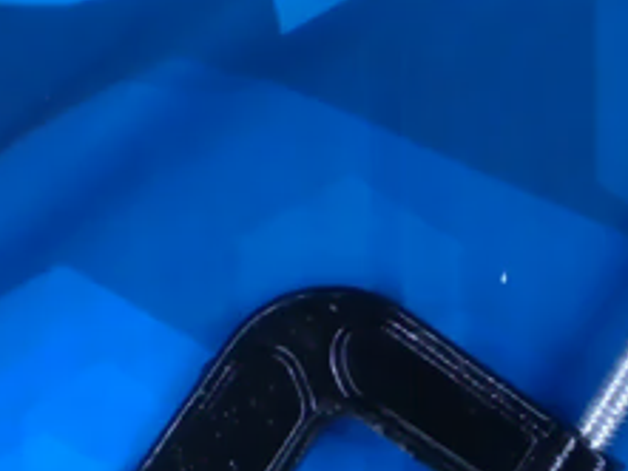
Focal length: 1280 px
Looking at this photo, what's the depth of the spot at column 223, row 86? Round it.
44 centimeters
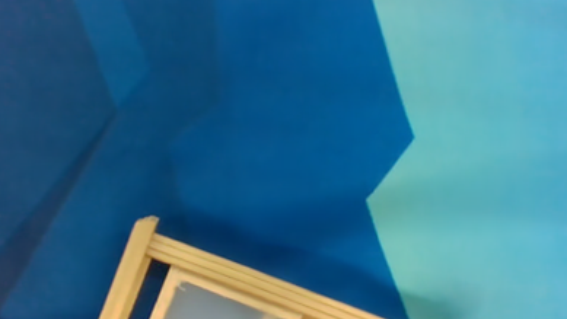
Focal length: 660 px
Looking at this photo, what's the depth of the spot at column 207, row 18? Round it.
27 centimeters
